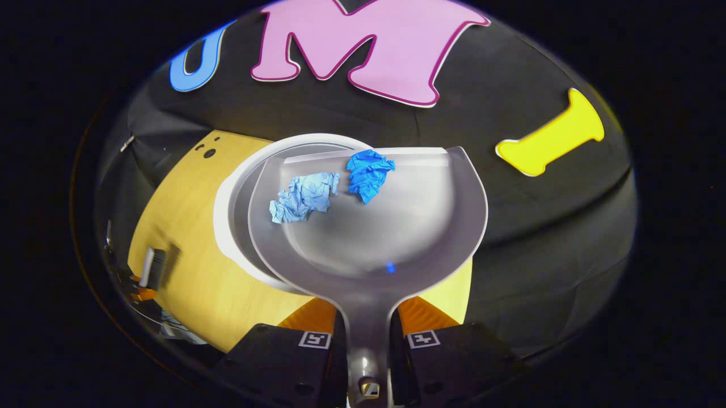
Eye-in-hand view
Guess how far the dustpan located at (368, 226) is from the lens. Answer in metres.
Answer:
0.153m
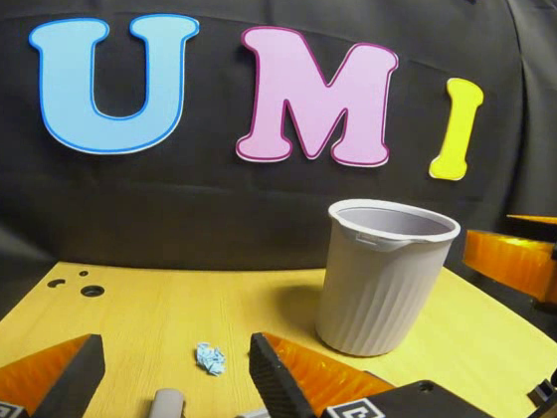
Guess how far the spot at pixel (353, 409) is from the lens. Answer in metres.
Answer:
0.077m
